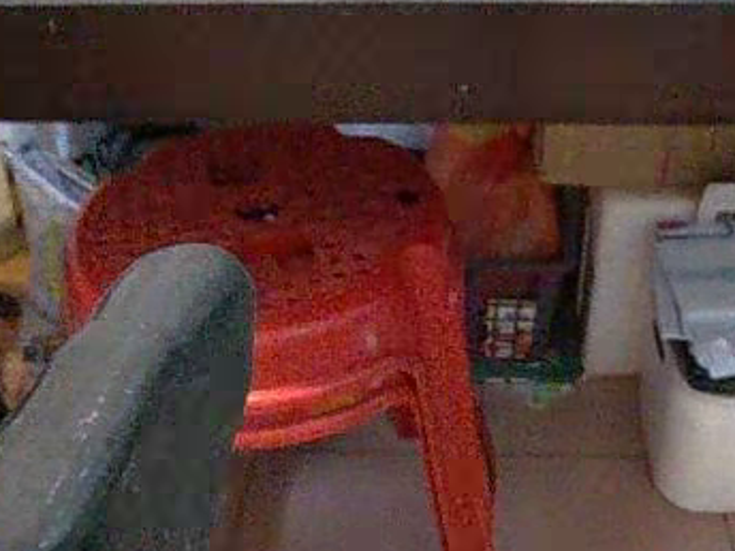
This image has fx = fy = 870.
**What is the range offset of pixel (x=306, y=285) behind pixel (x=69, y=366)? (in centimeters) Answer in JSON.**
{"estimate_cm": 53.1}

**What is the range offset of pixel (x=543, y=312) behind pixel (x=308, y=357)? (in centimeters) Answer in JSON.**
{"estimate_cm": 49.6}

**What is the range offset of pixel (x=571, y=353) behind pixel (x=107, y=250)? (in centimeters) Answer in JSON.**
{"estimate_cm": 45.8}

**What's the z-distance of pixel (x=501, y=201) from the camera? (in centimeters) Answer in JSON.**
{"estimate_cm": 100.8}

